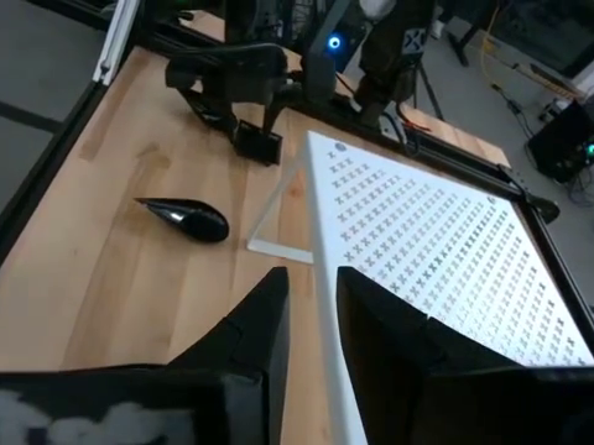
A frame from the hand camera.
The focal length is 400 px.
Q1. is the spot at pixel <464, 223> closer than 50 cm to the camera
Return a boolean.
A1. true

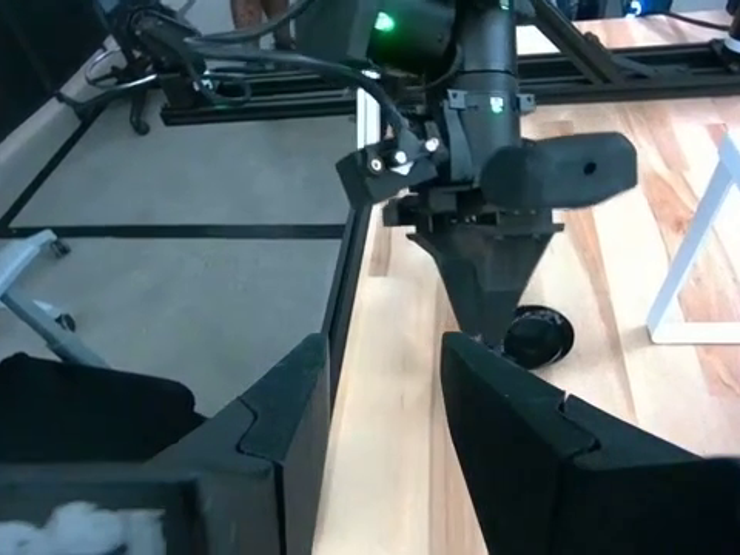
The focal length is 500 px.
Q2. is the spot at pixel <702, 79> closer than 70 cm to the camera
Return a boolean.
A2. true

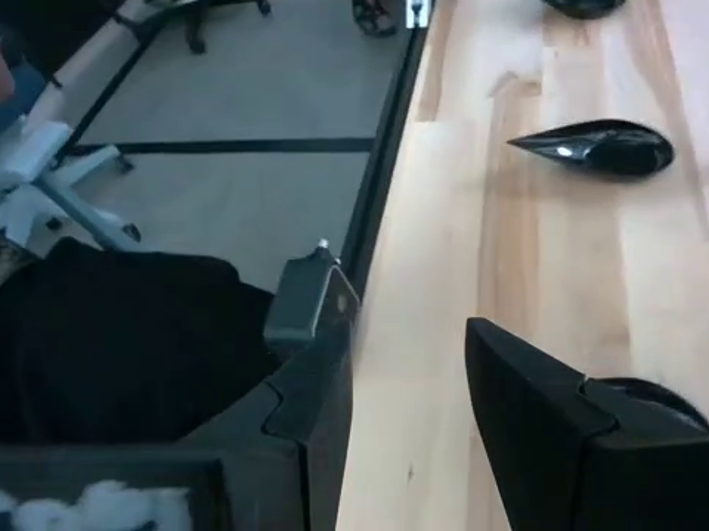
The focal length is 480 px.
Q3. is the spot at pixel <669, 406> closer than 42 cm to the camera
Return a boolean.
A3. true

